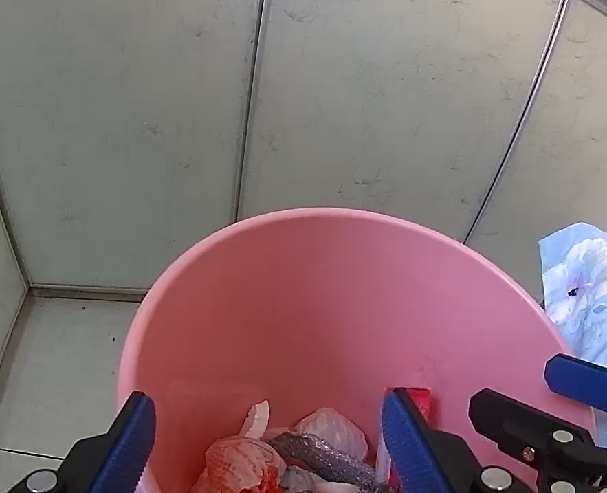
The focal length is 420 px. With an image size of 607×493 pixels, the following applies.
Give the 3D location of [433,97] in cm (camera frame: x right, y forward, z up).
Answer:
(17.9, 53.7, 20.5)

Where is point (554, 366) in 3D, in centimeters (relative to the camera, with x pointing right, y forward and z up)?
(12.5, 17.7, -5.5)

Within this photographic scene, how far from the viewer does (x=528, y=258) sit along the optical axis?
0.769 meters

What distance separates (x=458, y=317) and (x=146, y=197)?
483 mm

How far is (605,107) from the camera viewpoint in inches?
21.63

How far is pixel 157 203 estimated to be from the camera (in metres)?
0.599

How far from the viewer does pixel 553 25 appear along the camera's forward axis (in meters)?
0.462

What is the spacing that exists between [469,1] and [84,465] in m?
0.581

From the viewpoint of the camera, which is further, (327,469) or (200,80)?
(200,80)

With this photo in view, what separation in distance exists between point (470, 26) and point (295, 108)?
0.260 metres

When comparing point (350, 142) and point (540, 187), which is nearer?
point (350, 142)

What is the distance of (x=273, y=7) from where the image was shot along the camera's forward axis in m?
0.439

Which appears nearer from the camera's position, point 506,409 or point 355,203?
point 506,409

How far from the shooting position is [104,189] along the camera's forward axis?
569 mm

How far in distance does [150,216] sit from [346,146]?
307 mm

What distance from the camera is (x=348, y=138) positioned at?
0.569m

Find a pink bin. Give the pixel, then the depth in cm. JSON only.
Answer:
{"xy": [330, 222], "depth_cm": 24.6}

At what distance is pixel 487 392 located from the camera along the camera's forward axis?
0.474ft
